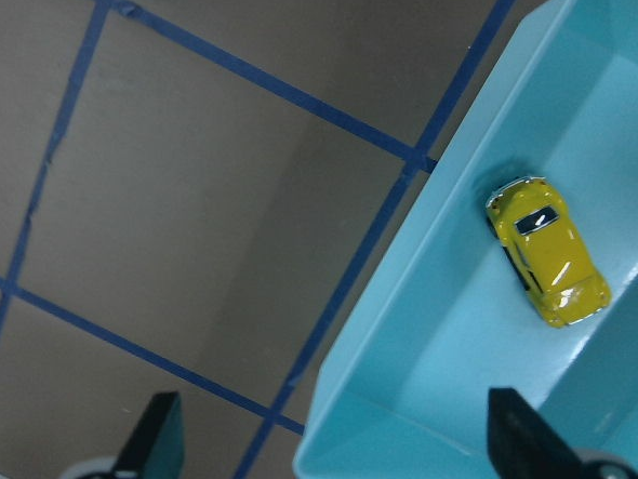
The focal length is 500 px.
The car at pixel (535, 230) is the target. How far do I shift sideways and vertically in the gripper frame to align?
right 14.0 centimeters; up 3.7 centimeters
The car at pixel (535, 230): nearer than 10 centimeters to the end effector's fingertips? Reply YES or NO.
NO
